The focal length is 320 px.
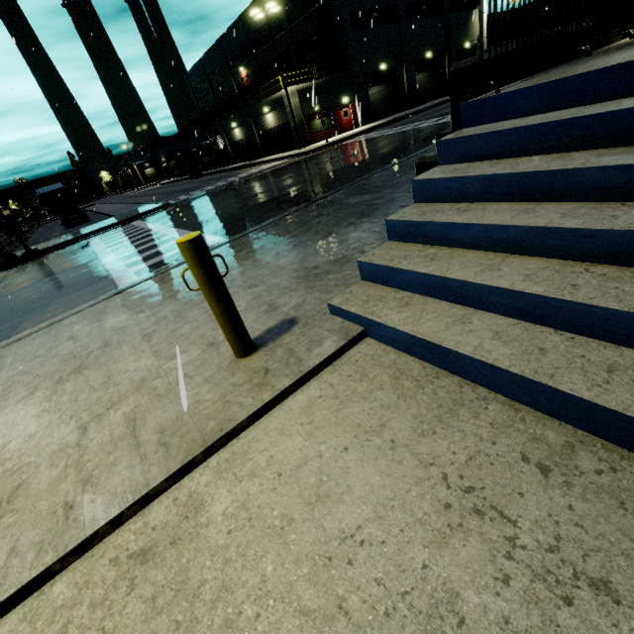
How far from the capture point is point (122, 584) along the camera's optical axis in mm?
1710

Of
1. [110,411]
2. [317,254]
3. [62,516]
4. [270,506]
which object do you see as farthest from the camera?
[317,254]

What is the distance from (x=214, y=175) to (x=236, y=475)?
40841 mm

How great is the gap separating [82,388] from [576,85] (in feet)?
18.5

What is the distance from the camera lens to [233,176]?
89.9 feet

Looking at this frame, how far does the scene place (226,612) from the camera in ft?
4.86

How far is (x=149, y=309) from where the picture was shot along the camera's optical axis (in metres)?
4.86

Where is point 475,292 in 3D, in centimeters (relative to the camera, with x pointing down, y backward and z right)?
(-18, -239, 120)

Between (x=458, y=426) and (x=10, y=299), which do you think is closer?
(x=458, y=426)

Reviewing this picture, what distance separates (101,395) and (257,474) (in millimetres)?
2099

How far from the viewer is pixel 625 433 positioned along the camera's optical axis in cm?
155

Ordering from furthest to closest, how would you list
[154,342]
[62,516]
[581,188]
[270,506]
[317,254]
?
[317,254]
[154,342]
[581,188]
[62,516]
[270,506]

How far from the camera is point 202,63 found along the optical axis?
166 ft

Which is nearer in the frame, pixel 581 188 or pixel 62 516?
pixel 62 516

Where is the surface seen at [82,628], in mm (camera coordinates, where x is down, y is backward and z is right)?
(1561, -1588, -1174)

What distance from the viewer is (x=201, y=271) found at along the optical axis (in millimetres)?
2572

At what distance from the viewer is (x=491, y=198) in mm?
2934

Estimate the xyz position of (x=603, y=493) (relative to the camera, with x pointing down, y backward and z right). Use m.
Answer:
(0.82, -1.47, 1.33)

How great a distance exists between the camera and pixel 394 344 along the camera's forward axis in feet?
8.77

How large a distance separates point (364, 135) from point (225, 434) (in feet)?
96.0

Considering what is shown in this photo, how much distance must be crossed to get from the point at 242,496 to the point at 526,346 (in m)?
2.02

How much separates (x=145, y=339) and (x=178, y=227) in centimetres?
982

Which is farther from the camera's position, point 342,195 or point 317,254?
point 342,195
